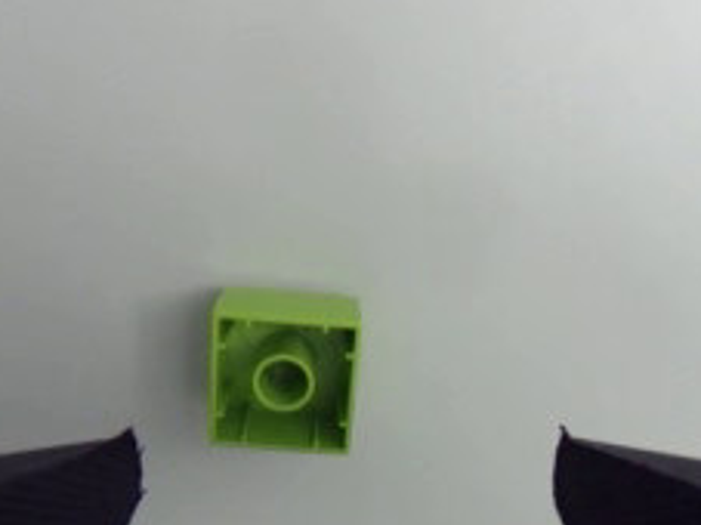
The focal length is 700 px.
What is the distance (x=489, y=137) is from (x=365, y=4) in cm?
4.4

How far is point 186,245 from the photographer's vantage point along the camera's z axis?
17.0cm

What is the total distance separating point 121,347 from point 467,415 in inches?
3.67

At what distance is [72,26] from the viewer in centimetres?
15.7

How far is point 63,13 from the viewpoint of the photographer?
0.512 feet

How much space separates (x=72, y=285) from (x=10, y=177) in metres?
0.03

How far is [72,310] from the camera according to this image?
6.78 inches

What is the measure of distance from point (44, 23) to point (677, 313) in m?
0.18

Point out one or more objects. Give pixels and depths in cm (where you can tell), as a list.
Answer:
- lime brick (285, 365)
- tabletop (310, 47): 16.0 cm

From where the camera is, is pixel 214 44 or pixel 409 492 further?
pixel 409 492

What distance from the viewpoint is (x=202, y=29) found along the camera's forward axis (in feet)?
0.52

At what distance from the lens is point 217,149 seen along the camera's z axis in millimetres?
165

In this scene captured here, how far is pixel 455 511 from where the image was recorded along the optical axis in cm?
18.8

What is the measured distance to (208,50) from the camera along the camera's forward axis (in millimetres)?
160

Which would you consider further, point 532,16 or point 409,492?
point 409,492

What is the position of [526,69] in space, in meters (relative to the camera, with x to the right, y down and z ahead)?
(0.043, -0.047, 0.163)

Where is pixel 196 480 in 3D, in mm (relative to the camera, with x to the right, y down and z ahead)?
(-42, 60, 183)
